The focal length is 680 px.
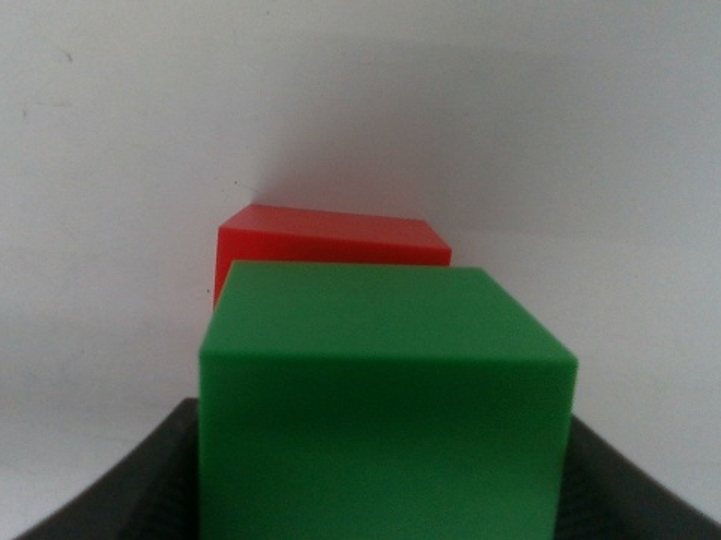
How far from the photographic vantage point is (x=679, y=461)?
20.5cm

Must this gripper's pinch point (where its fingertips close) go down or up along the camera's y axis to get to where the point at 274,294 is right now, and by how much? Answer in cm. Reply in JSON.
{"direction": "up", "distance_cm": 2.7}

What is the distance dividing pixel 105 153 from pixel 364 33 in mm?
77

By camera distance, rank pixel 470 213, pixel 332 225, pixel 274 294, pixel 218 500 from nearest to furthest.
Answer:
pixel 218 500 < pixel 274 294 < pixel 332 225 < pixel 470 213

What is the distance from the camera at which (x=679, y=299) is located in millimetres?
196

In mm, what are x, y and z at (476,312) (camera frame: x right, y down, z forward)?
(21, 8, 124)

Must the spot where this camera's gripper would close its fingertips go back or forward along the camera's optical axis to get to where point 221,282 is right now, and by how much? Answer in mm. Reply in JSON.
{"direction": "forward", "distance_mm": 42}

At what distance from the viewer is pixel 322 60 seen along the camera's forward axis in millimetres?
181

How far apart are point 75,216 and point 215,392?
0.376 ft

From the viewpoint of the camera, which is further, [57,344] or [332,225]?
[57,344]

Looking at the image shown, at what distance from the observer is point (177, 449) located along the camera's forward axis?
94 millimetres

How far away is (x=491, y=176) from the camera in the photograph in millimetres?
188

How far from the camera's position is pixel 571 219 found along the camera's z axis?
0.626 ft

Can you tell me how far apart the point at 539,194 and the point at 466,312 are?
0.077 m

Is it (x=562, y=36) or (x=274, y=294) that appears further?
(x=562, y=36)

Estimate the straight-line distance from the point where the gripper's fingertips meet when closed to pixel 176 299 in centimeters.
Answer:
9.5

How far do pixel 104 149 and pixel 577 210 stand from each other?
131 mm

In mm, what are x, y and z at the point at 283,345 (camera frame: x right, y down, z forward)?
(-11, 11, 97)

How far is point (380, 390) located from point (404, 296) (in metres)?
0.037

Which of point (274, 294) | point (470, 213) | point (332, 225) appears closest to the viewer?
point (274, 294)

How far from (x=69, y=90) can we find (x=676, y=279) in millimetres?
175

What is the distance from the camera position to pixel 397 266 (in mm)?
155

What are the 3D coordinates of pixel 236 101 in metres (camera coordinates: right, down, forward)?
(-0.033, -0.046, 0.182)

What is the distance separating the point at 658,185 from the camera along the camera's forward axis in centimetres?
18.9

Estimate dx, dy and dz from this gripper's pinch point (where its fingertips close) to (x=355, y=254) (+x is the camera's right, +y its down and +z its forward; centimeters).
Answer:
(-0.2, -3.5, 3.7)

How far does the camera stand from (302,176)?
0.614 feet

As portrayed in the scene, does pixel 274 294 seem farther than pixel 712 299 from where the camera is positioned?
No
